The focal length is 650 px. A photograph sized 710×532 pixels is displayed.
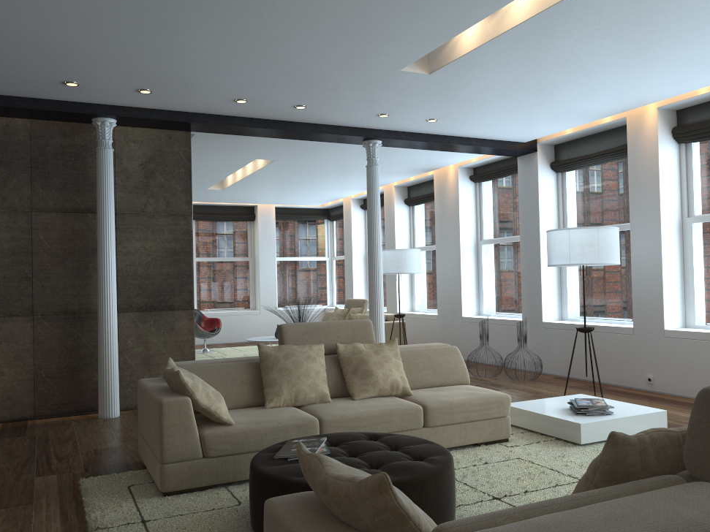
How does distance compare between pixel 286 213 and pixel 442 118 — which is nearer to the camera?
pixel 442 118

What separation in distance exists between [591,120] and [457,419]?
4273 millimetres

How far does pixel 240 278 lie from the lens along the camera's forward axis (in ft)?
47.3

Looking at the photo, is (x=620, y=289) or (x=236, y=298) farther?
(x=236, y=298)

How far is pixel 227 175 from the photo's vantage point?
10.4 metres

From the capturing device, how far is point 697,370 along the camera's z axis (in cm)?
641

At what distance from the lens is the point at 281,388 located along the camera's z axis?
4497 millimetres

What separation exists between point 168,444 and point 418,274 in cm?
839

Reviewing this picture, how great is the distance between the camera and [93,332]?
646 cm

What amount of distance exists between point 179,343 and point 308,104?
2816 millimetres

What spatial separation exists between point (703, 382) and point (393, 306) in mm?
6245

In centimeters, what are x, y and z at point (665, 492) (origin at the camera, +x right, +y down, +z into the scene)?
(78, 57, 163)

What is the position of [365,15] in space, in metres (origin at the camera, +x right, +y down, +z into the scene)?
(0.07, -1.65, 4.27)

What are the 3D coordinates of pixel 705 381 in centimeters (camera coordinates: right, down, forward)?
(343, 113, 634)

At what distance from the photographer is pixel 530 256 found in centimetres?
860

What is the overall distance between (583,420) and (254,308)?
10506mm

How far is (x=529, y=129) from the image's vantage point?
7660mm

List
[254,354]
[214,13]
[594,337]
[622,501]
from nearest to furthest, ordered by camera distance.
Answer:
[622,501] → [214,13] → [594,337] → [254,354]

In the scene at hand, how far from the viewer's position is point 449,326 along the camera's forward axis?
10.3 metres

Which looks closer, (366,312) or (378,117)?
(378,117)

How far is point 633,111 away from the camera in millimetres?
7081

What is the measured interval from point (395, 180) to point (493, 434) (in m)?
6.99

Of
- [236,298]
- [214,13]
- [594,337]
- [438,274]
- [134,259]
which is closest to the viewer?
[214,13]
